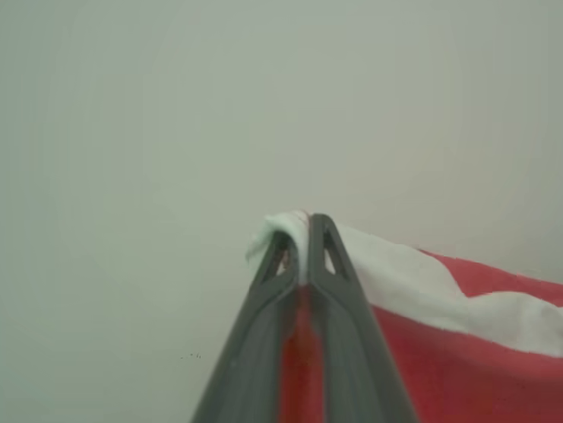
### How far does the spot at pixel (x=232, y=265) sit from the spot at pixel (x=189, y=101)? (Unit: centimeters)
11.6

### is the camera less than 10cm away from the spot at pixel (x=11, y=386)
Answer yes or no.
no

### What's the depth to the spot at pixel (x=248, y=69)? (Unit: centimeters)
26.2

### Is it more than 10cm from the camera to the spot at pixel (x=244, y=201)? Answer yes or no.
yes

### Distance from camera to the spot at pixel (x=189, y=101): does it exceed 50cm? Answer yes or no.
no

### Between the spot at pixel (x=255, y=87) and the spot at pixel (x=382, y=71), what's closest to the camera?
spot at pixel (x=255, y=87)

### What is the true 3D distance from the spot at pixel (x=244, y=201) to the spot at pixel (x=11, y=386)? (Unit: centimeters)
18.4

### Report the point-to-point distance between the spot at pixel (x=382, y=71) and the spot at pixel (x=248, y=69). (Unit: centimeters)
13.7

